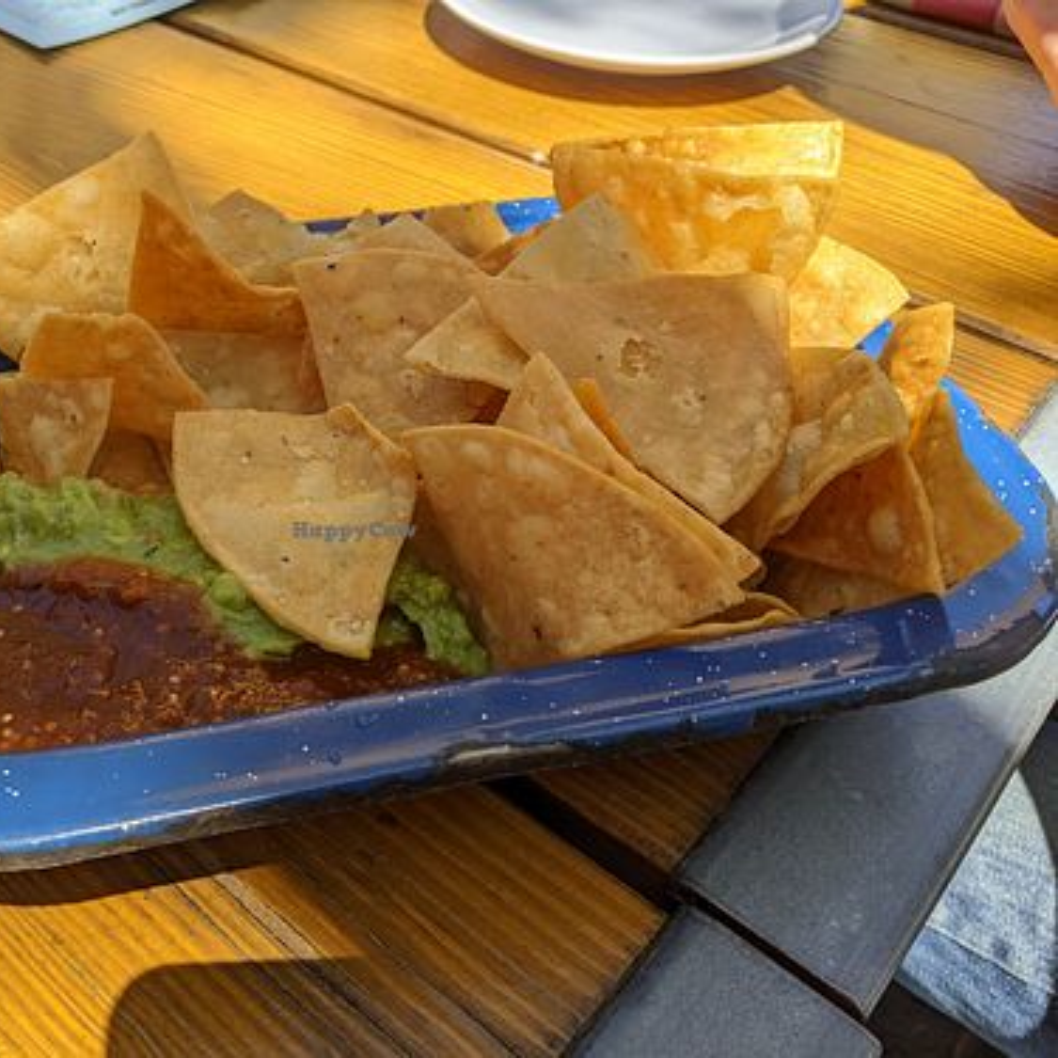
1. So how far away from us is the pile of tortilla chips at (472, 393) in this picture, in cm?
Approximately 39.5cm.
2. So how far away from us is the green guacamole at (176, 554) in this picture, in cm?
Approximately 37.3cm.
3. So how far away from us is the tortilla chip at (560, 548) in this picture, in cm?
Approximately 34.9cm.
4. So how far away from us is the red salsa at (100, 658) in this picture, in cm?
Approximately 35.3cm.
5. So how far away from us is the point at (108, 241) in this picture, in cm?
Approximately 42.0cm.
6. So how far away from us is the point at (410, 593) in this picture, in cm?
Approximately 36.4cm.
